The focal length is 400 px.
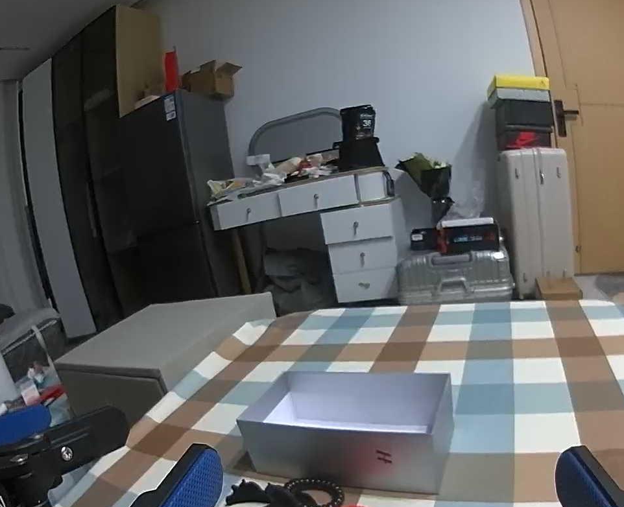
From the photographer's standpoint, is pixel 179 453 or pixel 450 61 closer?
pixel 179 453

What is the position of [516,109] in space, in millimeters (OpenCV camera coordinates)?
(886, -706, 1592)

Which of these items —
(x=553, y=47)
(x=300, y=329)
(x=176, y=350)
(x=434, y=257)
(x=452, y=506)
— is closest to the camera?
(x=452, y=506)

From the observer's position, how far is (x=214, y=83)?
232.0cm

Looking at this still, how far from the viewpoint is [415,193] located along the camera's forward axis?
2.16m

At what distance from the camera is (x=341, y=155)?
194.3cm

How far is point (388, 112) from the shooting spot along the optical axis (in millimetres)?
2174

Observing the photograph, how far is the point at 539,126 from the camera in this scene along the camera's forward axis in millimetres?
1572

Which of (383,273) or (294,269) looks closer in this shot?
(383,273)

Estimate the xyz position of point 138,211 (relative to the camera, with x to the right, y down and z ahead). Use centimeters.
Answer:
(-108.0, -29.9, 231.8)

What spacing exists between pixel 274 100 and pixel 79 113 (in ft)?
4.71

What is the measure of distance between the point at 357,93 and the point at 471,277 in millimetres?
1315

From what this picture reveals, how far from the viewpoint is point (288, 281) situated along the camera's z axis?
2.22 metres

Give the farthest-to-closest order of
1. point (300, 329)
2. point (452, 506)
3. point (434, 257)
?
point (434, 257), point (300, 329), point (452, 506)

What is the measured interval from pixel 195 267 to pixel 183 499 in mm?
2235

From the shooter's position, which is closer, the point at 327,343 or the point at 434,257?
the point at 327,343

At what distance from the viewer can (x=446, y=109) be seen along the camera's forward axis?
2.06 metres

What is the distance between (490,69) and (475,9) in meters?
0.40

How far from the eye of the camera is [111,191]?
7.952 ft

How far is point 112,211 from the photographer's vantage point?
8.059ft

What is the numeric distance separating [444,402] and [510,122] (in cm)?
169.7

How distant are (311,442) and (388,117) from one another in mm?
2137

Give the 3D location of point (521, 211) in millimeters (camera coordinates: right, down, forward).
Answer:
(891, -213, 1569)
